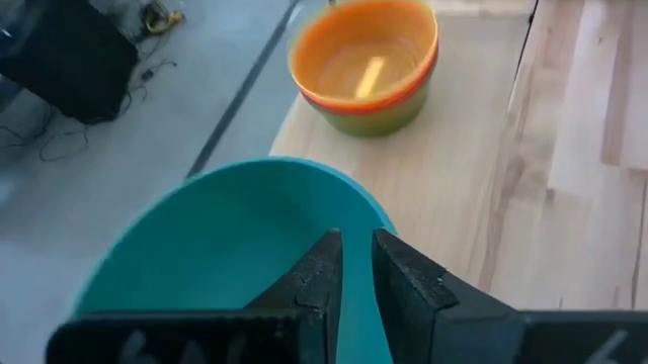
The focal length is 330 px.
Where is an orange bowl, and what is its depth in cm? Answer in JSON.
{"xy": [368, 30], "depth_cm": 29.6}
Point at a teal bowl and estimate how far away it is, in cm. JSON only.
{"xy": [206, 251], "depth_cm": 20.4}
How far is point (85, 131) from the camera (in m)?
2.13
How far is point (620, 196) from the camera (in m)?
0.34
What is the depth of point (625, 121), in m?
0.37
